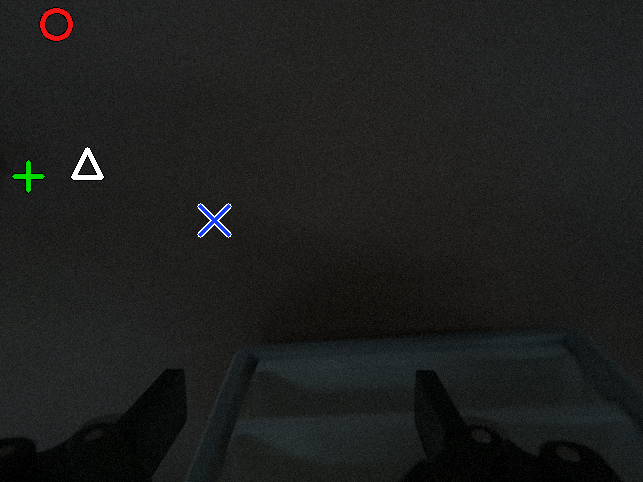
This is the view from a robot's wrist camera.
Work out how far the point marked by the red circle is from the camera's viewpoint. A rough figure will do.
10 in
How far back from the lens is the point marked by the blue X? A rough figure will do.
12 in
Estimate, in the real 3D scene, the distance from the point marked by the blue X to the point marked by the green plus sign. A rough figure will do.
6 in
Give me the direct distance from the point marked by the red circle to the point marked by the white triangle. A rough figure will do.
4 in
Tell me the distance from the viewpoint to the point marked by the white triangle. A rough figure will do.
12 in
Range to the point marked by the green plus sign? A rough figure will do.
12 in
